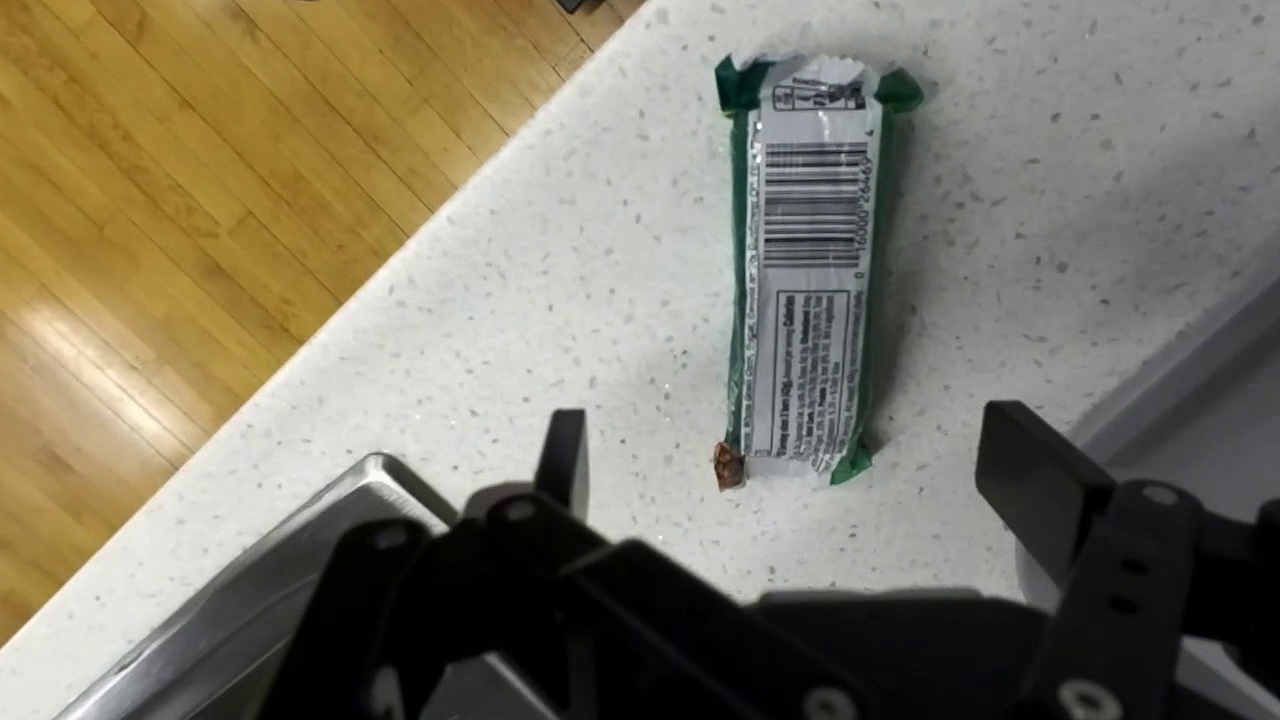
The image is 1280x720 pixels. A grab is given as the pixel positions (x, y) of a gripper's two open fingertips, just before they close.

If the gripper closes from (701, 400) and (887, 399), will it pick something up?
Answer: Yes

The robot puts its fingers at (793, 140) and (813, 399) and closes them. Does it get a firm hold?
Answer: No

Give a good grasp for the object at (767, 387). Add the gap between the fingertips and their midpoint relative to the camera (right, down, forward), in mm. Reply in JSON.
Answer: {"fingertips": [[699, 295], [907, 295]], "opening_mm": 60, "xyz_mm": [45, -16, 214]}

